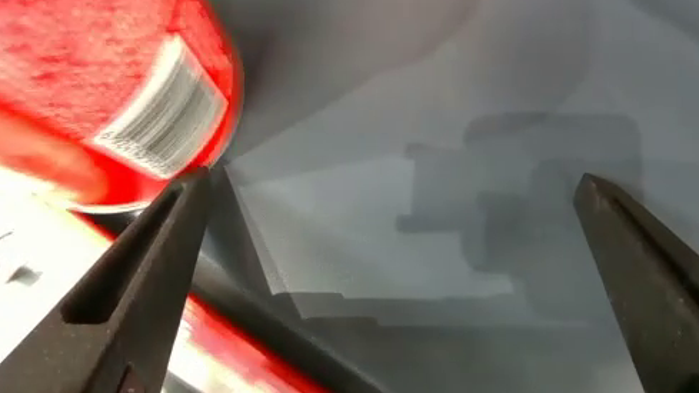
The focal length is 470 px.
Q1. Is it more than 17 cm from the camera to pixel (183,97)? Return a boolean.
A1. false

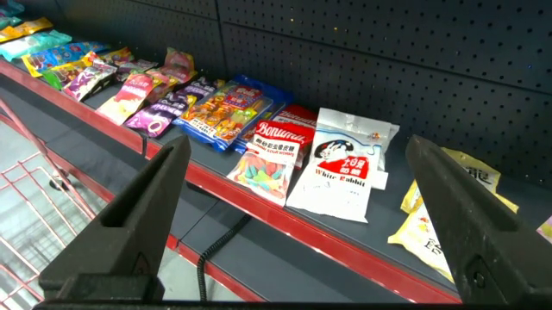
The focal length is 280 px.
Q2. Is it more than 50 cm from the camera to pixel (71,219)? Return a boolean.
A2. true

